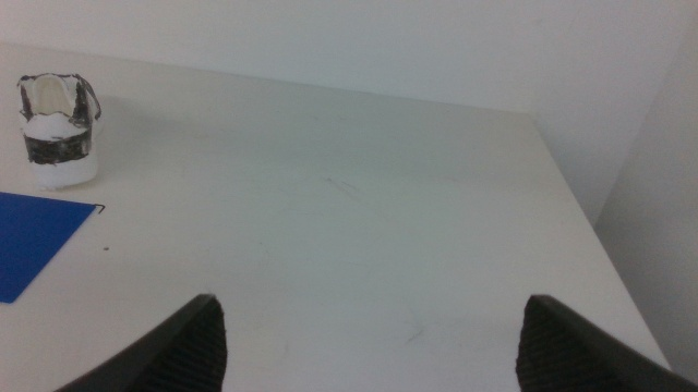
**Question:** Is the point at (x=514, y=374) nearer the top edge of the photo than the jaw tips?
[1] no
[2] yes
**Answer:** 1

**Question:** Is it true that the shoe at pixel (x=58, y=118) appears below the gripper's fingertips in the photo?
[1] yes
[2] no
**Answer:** 2

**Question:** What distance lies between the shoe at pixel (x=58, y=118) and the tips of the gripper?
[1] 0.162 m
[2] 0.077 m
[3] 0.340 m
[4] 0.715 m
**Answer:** 3

